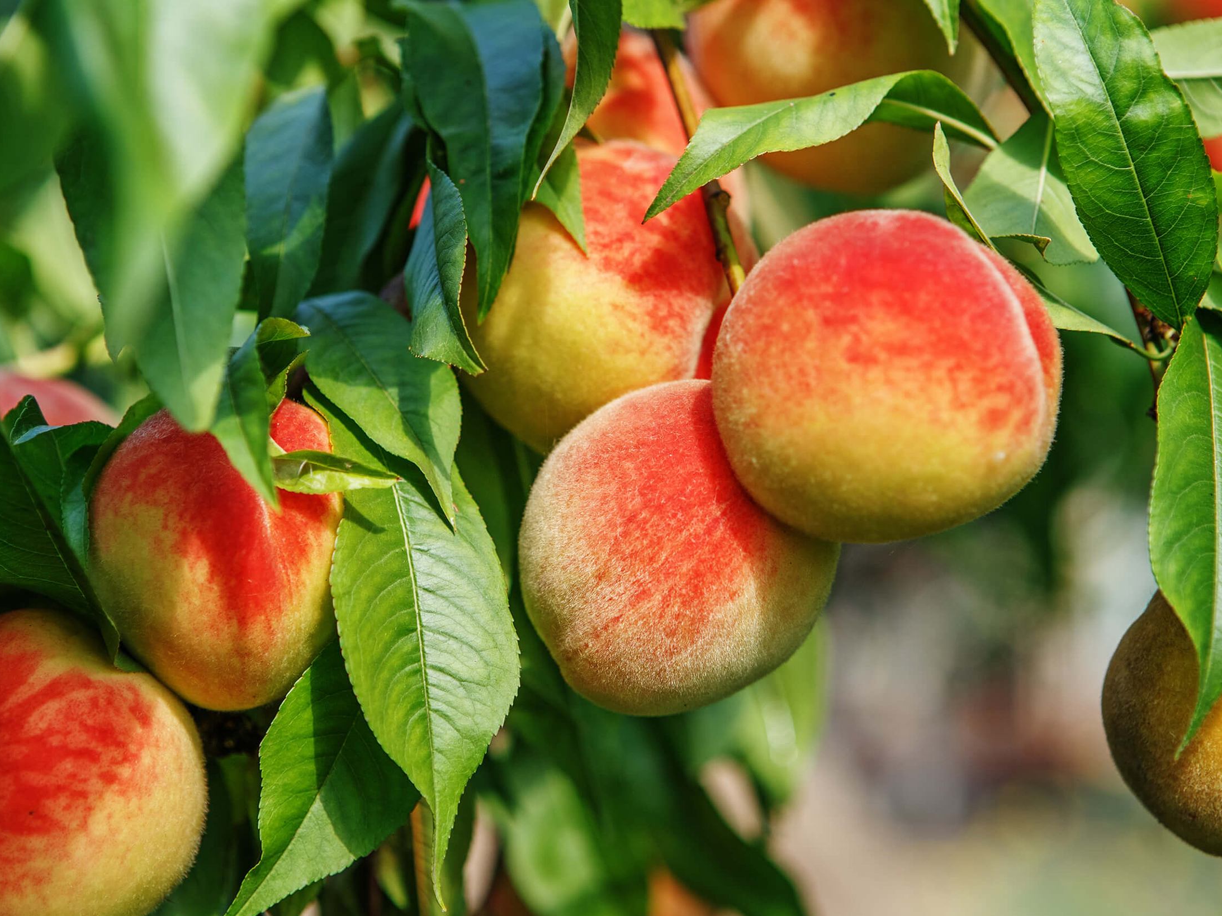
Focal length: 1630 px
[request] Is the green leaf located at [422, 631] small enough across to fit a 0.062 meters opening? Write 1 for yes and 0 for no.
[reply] 1
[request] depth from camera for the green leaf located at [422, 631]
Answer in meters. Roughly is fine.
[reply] Roughly 0.34 meters.
